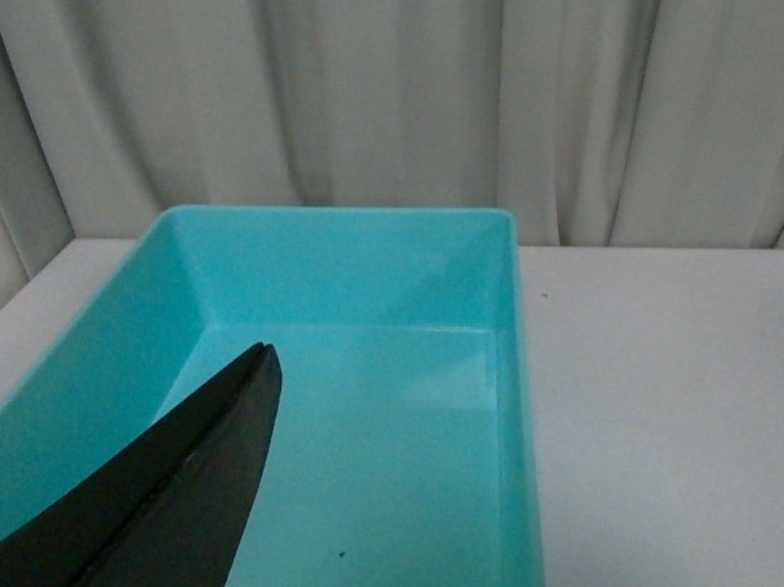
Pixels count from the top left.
distance, fingertips to the turquoise bin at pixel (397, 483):
302 mm
